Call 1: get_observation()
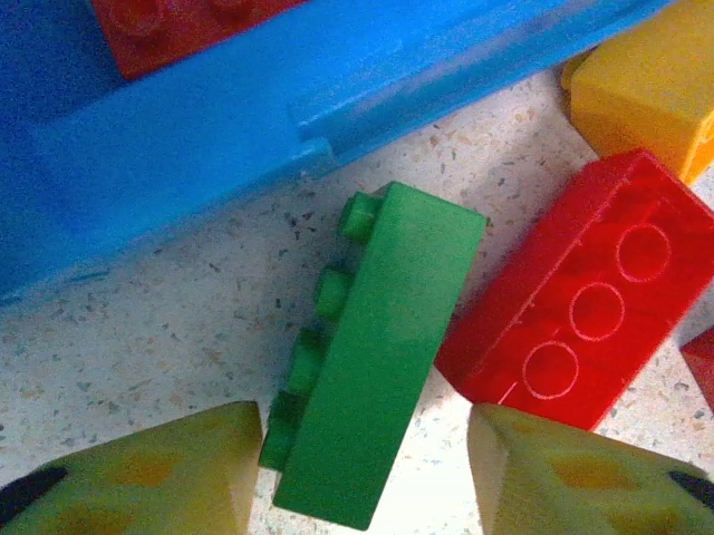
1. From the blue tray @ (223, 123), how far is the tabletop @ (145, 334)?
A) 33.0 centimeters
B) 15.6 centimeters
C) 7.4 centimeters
C
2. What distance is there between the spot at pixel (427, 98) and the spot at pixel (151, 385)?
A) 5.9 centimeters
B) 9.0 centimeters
B
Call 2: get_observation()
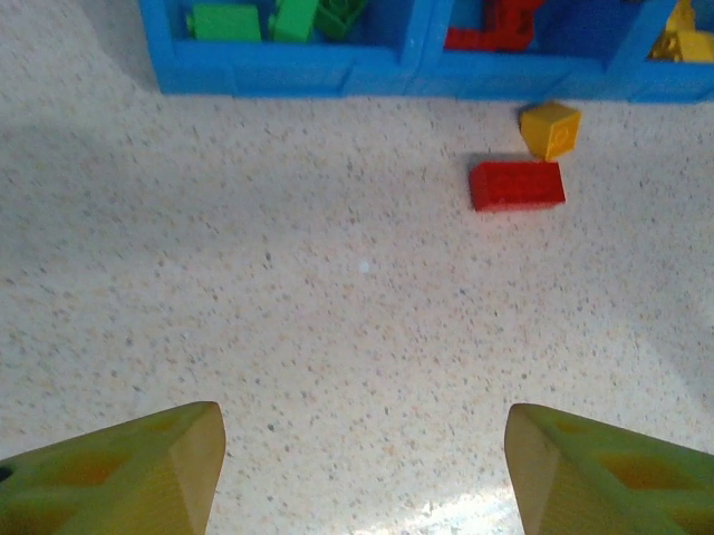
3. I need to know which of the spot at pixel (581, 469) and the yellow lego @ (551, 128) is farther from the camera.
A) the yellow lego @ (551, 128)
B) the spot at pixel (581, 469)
A
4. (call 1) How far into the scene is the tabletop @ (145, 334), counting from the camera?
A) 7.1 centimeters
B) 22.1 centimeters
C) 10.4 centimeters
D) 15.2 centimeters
C
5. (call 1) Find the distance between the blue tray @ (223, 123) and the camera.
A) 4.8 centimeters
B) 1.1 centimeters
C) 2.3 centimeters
A
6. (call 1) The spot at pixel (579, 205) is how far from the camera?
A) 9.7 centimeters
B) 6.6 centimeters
A
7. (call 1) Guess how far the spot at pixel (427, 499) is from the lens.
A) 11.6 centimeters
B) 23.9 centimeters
A
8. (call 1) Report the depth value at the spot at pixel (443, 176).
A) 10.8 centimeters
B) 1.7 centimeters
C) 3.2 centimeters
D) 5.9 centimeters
A
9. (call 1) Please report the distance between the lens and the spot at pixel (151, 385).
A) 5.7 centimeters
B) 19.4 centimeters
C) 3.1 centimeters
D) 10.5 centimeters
D
